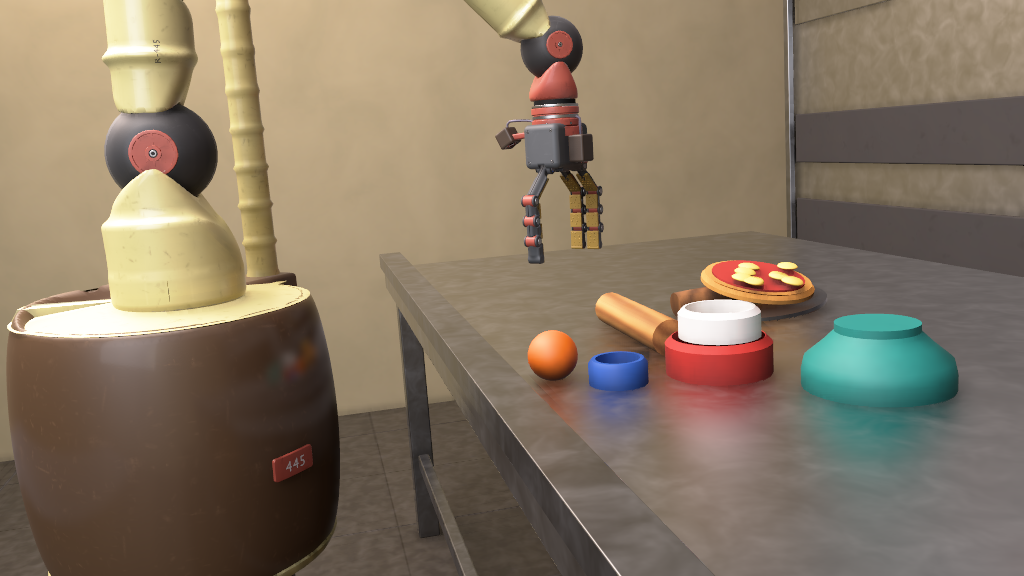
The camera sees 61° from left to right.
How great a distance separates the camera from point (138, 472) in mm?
942

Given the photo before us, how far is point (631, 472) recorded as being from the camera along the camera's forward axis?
0.86 metres

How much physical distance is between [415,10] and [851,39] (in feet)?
5.71

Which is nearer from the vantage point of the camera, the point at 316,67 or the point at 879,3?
the point at 879,3

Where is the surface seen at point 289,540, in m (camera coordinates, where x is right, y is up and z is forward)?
(-0.269, -0.305, 1.047)

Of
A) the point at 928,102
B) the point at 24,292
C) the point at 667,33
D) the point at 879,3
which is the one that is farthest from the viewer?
the point at 667,33

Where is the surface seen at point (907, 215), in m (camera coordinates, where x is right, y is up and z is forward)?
(1.105, 0.203, 2.421)

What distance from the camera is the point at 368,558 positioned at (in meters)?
2.40

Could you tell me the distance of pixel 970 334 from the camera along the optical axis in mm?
1287

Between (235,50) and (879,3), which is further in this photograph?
(879,3)

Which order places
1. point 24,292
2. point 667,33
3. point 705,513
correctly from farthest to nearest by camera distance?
point 667,33 > point 24,292 > point 705,513

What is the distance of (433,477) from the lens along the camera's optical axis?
2262mm

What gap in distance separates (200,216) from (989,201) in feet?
6.29

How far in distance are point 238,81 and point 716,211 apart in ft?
10.06

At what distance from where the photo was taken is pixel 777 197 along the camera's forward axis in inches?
159.07

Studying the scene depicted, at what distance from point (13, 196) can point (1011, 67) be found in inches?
131.04

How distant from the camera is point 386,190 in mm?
3622

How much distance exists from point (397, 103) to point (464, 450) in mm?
1446

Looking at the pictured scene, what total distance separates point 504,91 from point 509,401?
9.379 feet

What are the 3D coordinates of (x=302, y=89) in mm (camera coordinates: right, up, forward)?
(-843, 798, 3486)

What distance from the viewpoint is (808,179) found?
2.91 meters

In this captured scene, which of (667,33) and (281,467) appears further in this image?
(667,33)

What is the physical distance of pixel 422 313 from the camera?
155.0cm
